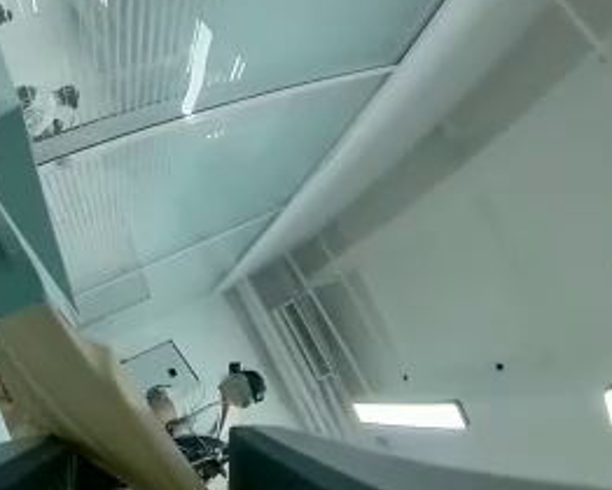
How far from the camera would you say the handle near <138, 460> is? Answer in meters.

approx. 0.083 m

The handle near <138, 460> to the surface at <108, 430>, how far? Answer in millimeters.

approx. 13 mm

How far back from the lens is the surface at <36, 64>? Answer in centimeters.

approx. 43.7 cm

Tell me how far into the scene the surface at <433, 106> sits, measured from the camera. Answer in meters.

approx. 2.005 m

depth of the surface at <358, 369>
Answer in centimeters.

approx. 352.8 cm

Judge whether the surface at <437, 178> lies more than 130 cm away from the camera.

yes

